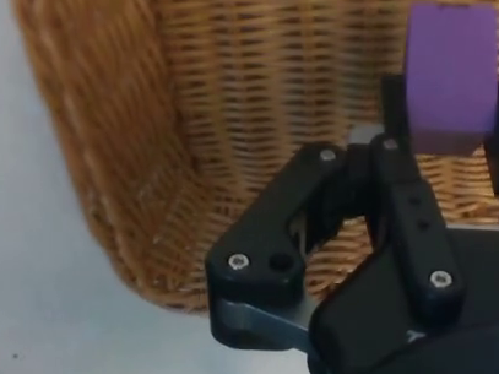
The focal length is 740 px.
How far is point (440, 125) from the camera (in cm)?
20.7
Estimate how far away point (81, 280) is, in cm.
42.2
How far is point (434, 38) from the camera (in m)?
0.212
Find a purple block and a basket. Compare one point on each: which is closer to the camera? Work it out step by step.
Purple block: pixel (453, 39), depth: about 21.2 cm
Basket: pixel (199, 47), depth: about 30.6 cm
Comparison: 21.2 < 30.6
Answer: purple block
